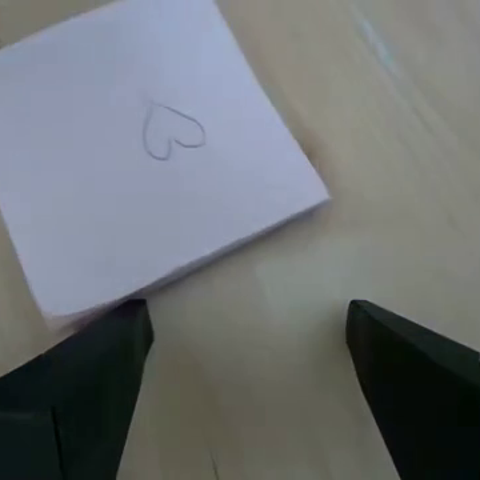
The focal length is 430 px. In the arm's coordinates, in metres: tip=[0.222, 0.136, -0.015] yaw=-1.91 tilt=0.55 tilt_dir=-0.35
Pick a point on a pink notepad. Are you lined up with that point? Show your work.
Pink notepad: pixel (146, 166)
Going straight down, the gripper lands at: (244, 316)
Gap right in the image ≈ -0.024 m
Gap up in the image ≈ 0.036 m
Image right, in the arm's axes = (cos(yaw), sin(yaw)) = (cos(-1.91), sin(-1.91)) = (-0.333, -0.943)
Image up, in the arm's axes = (-sin(yaw), cos(yaw)) = (0.943, -0.333)
Move = gap right × image right + gap up × image up = -0.024 × (-0.333, -0.943) + 0.036 × (0.943, -0.333) = (0.042, 0.011) m
Goal = tip + move = (0.222, 0.136) + (0.042, 0.011) = (0.264, 0.147) m
Distance to move = √(0.042² + 0.011²) = 0.043 m
Lined up (within 0.02 m)? 0.043 ≥ 0.02, so no
